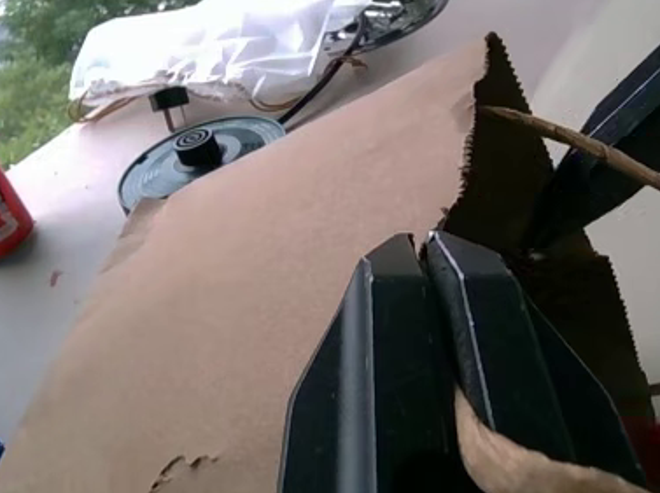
Q1. depth of pixel 389,338
a. 2.6 inches b. 4.1 inches
A1. a. 2.6 inches

Q2. So how far away from us is pixel 238,446 in this picture?
a. 4.8 inches b. 9.1 inches c. 17.2 inches
A2. a. 4.8 inches

Q3. camera to pixel 142,60 distance pls
a. 7.0 inches b. 21.0 inches c. 12.2 inches
A3. b. 21.0 inches

Q4. Along the optical axis, what's the offset from pixel 401,385 to pixel 56,490?
a. 8.7 inches b. 42.0 inches c. 4.0 inches d. 19.1 inches
A4. c. 4.0 inches

Q5. Please tell me the depth of pixel 231,399 as seen from the camera.
a. 9.7 inches b. 5.2 inches c. 2.8 inches d. 17.8 inches
A5. b. 5.2 inches

